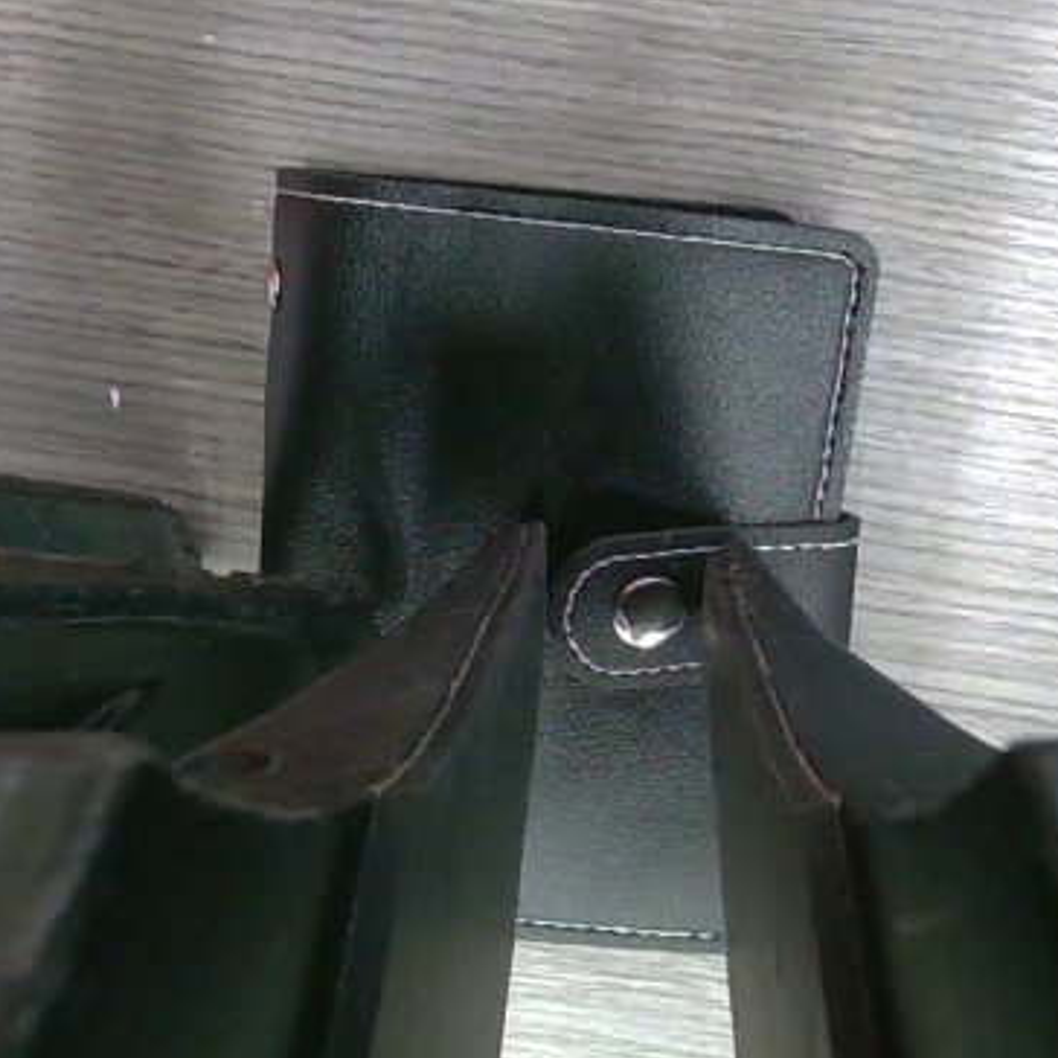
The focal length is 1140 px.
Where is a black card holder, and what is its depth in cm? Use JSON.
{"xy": [626, 373], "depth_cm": 14.8}
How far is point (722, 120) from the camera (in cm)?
15.6
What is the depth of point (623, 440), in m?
0.149
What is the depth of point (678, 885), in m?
0.166
